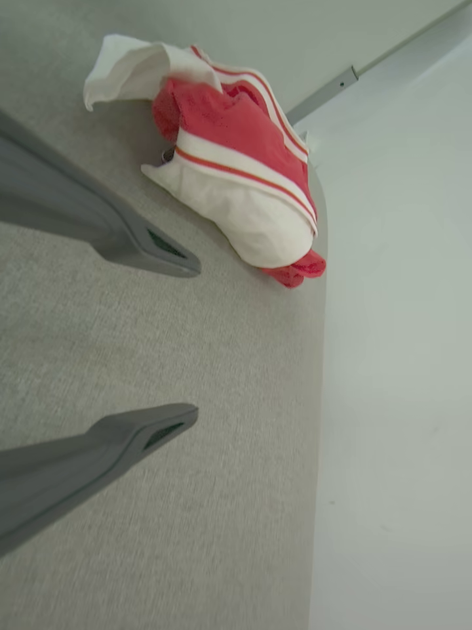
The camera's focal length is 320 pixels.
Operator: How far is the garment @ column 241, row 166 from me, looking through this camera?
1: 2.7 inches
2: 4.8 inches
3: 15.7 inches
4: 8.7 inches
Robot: 4: 8.7 inches
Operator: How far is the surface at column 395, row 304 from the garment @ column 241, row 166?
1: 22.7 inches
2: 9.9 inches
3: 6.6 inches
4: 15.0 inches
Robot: 1: 22.7 inches
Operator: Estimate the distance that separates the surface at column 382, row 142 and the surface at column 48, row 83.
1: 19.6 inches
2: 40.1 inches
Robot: 2: 40.1 inches
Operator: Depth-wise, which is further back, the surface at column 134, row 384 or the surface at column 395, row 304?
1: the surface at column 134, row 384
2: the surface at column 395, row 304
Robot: 2: the surface at column 395, row 304
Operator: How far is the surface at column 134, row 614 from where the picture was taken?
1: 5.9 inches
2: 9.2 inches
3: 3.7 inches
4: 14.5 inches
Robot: 1: 5.9 inches
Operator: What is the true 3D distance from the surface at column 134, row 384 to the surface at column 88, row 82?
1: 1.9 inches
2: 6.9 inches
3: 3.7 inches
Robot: 2: 6.9 inches
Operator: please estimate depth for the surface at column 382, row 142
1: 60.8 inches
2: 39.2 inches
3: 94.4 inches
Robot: 2: 39.2 inches
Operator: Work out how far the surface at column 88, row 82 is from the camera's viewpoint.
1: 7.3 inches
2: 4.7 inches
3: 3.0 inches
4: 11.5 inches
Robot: 1: 7.3 inches
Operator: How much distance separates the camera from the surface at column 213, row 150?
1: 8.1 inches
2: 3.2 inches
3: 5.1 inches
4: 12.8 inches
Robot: 1: 8.1 inches
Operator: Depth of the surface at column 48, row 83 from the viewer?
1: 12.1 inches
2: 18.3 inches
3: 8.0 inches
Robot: 3: 8.0 inches
